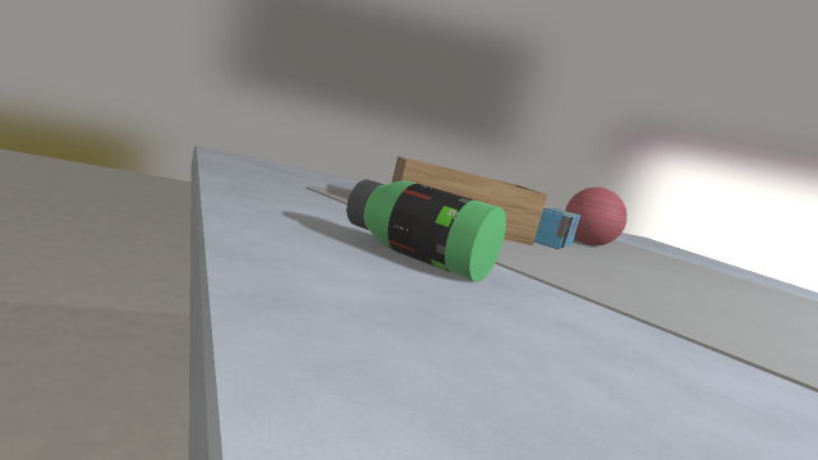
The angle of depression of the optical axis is 9°.
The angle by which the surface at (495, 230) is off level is 90°.
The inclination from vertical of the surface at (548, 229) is 0°.
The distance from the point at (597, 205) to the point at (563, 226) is 9.3 cm.
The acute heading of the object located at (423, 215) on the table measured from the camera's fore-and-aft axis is 60°.
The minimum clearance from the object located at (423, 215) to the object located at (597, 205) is 28.5 cm.
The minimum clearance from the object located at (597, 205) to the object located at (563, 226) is 0.8 cm.
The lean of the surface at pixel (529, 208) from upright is 0°.
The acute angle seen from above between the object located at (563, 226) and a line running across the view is 62°.
